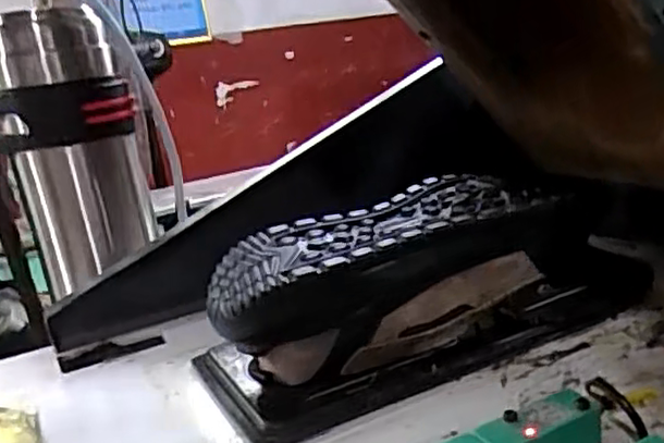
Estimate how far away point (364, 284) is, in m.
0.436
